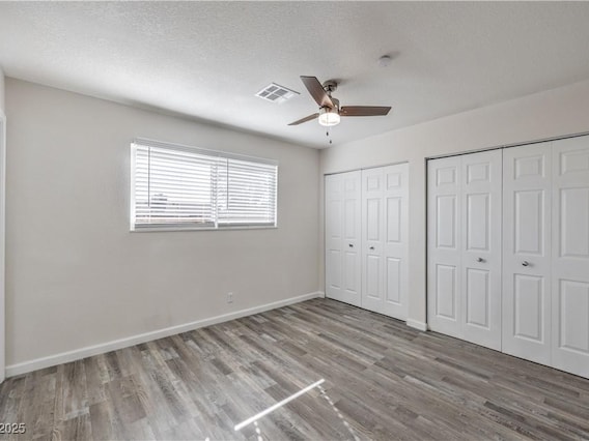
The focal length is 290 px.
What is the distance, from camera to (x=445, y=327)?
11.3ft

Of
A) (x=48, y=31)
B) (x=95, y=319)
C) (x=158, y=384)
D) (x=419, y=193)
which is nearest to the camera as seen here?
(x=48, y=31)

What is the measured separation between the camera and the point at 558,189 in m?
2.65

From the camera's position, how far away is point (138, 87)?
8.88ft

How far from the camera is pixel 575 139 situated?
2.57 metres

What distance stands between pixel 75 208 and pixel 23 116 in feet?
2.90

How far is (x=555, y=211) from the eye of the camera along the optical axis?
266cm

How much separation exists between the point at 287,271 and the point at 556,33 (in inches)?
153

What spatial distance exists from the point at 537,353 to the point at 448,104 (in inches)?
103

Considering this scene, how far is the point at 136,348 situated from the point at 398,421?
104 inches

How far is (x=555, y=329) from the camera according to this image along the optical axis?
8.73ft

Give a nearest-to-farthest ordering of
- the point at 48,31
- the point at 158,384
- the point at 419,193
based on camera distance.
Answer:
the point at 48,31 → the point at 158,384 → the point at 419,193

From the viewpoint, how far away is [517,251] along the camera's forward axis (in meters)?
2.91

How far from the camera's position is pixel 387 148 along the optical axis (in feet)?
13.1

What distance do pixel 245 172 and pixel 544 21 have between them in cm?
331

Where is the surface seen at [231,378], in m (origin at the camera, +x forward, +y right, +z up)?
(2.53, -0.54, -1.37)

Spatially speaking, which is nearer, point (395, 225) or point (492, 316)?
point (492, 316)

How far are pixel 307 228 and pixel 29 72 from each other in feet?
12.2

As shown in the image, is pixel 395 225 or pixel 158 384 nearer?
pixel 158 384

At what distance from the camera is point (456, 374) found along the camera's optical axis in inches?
102

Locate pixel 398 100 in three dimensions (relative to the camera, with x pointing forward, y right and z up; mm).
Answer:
(2926, 1058, 1214)

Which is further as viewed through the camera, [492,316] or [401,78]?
[492,316]

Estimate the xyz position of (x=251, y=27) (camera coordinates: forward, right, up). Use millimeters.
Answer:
(1850, -273, 1231)
